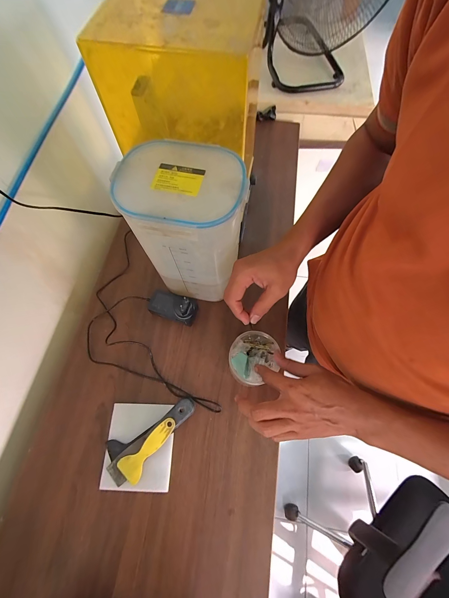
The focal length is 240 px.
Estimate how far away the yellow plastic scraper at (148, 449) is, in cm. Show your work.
Opposite edges: (169, 417), (126, 480)
Actual size ≈ 13.6 cm
Size in pixels = √((169 − 126)² + (480 − 417)²) = 76 px
Depth = focal length × actual size ÷ size in pixels = 240 × 13.6 ÷ 76 = 42.9 cm
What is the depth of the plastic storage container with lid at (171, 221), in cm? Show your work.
Opposite edges: (180, 141), (180, 295)
Actual size ≈ 28.7 cm
Size in pixels = 295 − 141 = 154 px
Depth = focal length × actual size ÷ size in pixels = 240 × 28.7 ÷ 154 = 44.7 cm
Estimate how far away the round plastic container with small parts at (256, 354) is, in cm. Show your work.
Opposite edges: (254, 330), (254, 386)
Actual size ≈ 10.1 cm
Size in pixels = 386 − 330 = 56 px
Depth = focal length × actual size ÷ size in pixels = 240 × 10.1 ÷ 56 = 43.3 cm
